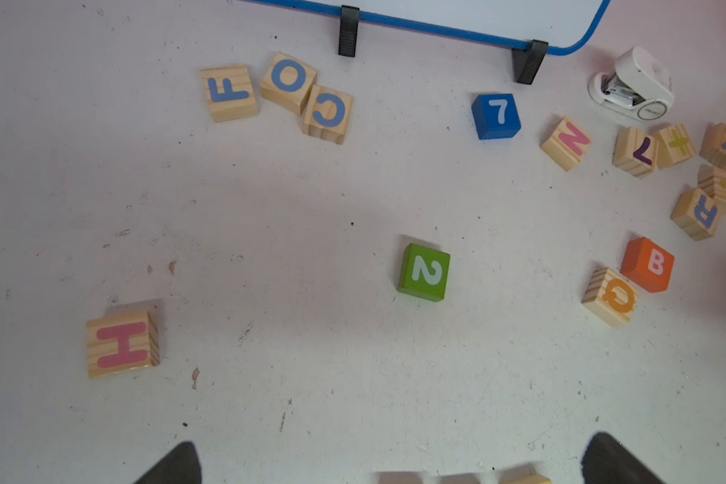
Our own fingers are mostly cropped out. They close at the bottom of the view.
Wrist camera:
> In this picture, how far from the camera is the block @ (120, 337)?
Roughly 20.0 centimeters from the viewpoint.
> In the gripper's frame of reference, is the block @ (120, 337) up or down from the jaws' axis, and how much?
It's 3.9 centimeters down.
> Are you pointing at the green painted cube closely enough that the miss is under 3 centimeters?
No.
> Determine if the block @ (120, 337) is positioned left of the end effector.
Yes.
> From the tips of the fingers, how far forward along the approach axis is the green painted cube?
Around 15.2 centimeters forward.
